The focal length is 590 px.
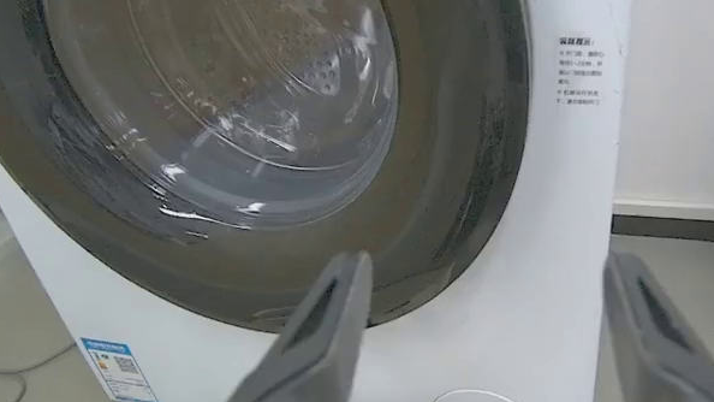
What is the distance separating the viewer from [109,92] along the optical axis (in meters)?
0.575

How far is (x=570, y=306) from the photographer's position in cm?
47.5

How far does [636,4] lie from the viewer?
0.779 metres

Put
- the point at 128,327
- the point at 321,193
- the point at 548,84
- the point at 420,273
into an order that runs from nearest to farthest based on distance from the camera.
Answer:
the point at 548,84
the point at 420,273
the point at 321,193
the point at 128,327

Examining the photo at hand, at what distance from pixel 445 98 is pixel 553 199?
0.393ft

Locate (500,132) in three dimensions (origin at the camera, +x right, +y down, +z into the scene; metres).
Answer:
(0.092, -0.044, 0.373)

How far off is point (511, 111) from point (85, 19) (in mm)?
376

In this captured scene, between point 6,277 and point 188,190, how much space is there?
2.606ft

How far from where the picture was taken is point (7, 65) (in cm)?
54.3

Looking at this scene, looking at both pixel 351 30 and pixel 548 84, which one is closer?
pixel 548 84

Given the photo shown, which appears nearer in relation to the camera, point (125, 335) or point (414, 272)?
point (414, 272)

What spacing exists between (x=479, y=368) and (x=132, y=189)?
1.183 feet

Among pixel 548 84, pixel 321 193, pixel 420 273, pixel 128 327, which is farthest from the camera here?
pixel 128 327

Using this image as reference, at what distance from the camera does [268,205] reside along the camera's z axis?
57.0 cm

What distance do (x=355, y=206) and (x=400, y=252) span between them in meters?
0.058

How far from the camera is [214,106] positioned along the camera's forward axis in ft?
1.854

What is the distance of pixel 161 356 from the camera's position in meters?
0.720

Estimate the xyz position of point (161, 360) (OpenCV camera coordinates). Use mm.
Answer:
(-221, 184, 723)

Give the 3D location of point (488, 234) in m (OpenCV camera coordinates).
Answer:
(0.094, 0.023, 0.416)

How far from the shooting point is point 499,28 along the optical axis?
1.121 ft

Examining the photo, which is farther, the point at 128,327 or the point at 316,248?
the point at 128,327

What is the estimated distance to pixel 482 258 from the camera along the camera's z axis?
483 millimetres

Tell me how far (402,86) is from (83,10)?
29.5 cm
